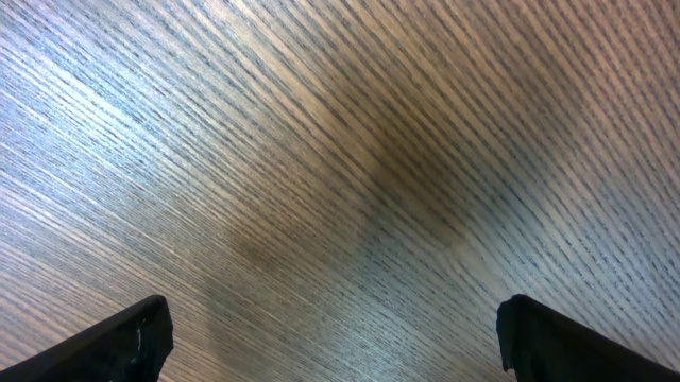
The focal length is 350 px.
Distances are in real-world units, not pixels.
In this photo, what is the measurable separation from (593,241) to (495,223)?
0.109 feet

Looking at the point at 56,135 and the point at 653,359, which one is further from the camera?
the point at 653,359

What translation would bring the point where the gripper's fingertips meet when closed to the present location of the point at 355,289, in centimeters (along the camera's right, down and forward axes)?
(0.6, 0.1, 2.7)

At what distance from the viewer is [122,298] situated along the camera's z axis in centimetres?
12.8

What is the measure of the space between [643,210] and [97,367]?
150 millimetres

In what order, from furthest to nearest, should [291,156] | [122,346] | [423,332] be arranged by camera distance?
1. [423,332]
2. [291,156]
3. [122,346]

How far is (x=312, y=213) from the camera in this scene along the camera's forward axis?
11.0 cm

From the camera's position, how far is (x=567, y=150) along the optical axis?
0.10 m

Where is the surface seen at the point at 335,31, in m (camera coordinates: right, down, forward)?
(-0.002, -0.041, 0.087)

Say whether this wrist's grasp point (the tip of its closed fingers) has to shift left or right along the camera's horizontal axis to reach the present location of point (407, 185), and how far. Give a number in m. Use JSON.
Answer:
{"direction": "right", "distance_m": 0.021}

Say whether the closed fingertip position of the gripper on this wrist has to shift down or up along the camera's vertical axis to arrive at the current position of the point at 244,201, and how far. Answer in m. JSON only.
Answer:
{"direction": "up", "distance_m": 0.031}

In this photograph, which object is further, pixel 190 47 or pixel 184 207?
pixel 184 207

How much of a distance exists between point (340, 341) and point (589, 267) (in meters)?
0.09

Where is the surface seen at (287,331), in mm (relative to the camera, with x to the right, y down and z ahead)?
(-21, 54, 132)

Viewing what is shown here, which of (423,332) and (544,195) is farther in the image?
(423,332)

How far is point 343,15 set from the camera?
86 millimetres

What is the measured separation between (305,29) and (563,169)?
8.4 centimetres

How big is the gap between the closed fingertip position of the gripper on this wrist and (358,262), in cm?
2.5

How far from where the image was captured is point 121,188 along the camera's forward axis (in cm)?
10.9

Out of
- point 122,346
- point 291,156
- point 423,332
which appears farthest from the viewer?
point 423,332

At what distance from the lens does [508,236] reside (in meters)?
0.11

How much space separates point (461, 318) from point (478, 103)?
3.08 inches

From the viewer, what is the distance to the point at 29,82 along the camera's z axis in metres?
0.10

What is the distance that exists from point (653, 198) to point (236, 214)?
0.424ft

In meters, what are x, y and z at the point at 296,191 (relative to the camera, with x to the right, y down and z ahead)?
(-0.014, 0.000, 0.106)

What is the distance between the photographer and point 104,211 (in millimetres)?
112

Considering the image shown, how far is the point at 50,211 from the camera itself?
11.3cm
